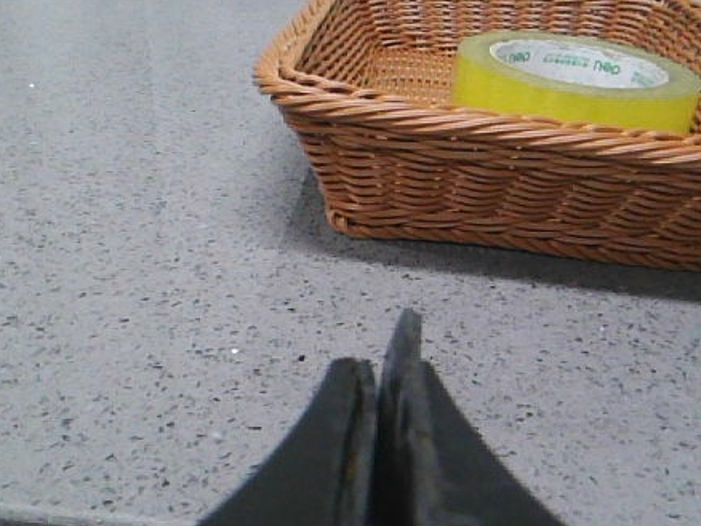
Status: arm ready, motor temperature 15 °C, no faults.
Can you tell how far point (447, 261) is from the camera? Round it. roughly 31 cm
From where this photo was taken, how far away is point (554, 461)? Round it. roughly 22 cm
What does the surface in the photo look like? It is a flat grey surface with dark and light speckles.
Depth reading at point (668, 498)? Round it. roughly 21 cm
Which one is deeper in the image, point (127, 422) or the basket seen at (548, 195)? the basket seen at (548, 195)
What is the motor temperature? 15 °C
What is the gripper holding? Nothing
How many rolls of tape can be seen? One
